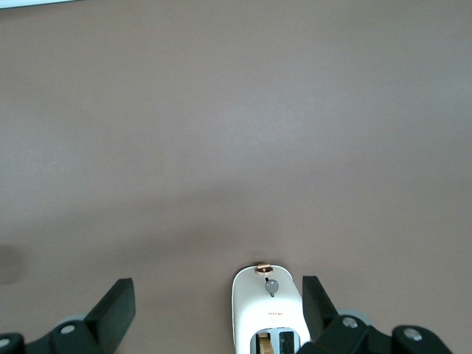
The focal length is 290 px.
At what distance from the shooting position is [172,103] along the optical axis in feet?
1.992

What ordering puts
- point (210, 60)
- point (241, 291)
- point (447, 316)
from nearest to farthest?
point (241, 291) → point (210, 60) → point (447, 316)

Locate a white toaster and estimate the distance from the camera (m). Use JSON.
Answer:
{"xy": [269, 310], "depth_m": 0.484}

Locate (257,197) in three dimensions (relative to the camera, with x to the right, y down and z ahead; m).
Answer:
(0.043, 0.042, 0.626)

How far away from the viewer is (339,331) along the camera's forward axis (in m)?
0.100

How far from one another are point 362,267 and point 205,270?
35.8 centimetres

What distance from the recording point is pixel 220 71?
0.604 m

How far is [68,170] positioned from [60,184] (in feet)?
0.124

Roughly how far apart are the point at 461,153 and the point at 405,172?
130 millimetres

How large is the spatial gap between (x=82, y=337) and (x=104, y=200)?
0.571m

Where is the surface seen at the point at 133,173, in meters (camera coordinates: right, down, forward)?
(-0.226, -0.010, 0.615)

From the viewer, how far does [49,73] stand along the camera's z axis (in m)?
0.592

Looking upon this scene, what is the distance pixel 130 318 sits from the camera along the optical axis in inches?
5.73

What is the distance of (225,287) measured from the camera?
643 mm

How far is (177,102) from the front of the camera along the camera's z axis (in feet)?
1.994

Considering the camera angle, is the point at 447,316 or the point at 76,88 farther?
the point at 447,316

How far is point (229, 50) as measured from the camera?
0.601 meters

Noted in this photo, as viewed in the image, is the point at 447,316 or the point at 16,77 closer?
the point at 16,77
